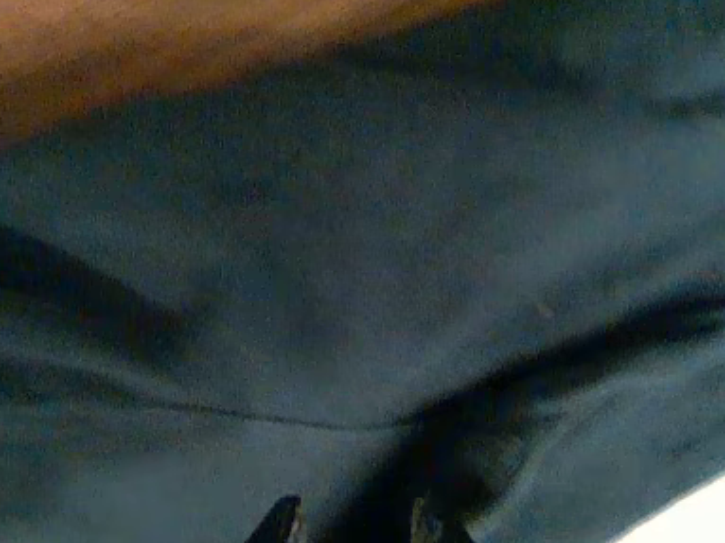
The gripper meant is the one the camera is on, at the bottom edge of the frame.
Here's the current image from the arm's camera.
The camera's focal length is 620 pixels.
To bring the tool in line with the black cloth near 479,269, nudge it right.
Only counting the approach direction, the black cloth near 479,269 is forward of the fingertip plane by 71 mm.
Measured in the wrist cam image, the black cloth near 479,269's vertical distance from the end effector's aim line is 14 mm up.
